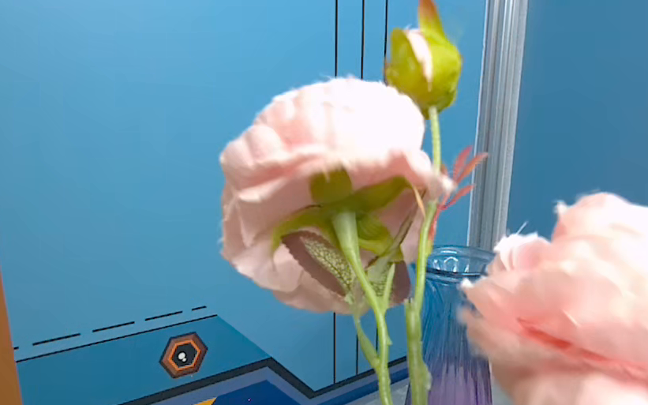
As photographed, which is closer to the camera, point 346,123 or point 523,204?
point 346,123

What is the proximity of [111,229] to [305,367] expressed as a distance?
276 millimetres

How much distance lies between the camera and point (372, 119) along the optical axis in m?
0.145

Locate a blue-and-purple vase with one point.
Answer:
[453,396]

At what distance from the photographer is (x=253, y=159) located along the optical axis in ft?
0.519

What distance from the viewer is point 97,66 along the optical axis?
52.2cm

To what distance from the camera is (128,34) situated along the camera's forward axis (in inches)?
20.93

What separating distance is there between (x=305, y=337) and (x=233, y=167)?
0.543 m

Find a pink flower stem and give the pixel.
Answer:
(620, 337)

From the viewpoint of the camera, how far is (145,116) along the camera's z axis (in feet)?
1.795

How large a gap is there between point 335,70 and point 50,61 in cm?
27.2

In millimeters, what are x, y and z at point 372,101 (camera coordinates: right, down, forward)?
(14, -25, 148)

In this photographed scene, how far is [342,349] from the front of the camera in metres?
0.716

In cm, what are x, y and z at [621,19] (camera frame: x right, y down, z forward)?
(37.3, -21.8, 62.6)

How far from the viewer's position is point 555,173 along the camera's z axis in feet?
2.357

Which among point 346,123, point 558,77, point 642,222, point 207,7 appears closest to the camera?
point 642,222

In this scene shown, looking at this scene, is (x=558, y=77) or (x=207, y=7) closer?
(x=207, y=7)

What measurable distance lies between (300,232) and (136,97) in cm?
42.0

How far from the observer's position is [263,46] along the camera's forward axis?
0.597 meters
